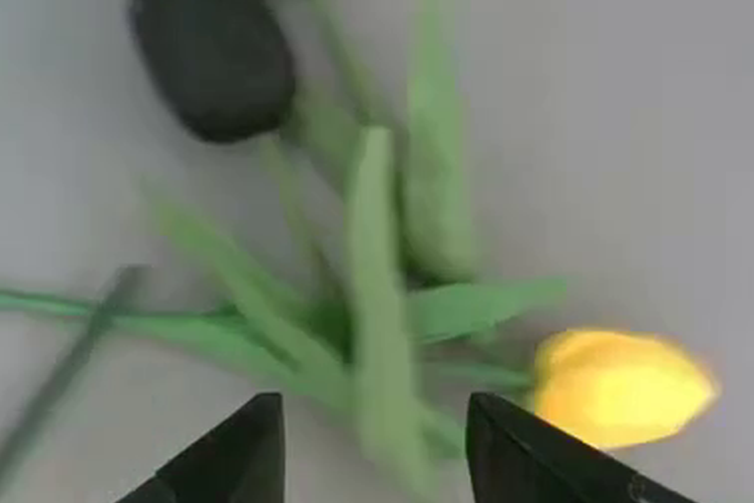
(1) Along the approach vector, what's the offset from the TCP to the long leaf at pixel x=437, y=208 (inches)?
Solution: Roughly 3.1 inches.
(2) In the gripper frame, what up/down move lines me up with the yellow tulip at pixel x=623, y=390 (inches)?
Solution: You'd move 0.9 inches down.
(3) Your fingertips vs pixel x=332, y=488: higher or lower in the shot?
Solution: In the shot, the fingertips appear higher than pixel x=332, y=488.
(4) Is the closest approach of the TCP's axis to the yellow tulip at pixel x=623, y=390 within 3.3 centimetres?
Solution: Nope.
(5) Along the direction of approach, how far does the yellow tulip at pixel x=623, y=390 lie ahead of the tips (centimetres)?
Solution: 5.7 centimetres.
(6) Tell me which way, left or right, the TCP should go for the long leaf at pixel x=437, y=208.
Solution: Hmm, right.
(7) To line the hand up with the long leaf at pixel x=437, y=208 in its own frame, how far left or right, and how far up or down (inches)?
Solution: It's 0.9 inches right and 0.9 inches up in the gripper's frame.
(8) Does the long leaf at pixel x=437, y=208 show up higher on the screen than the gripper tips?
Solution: Yep.
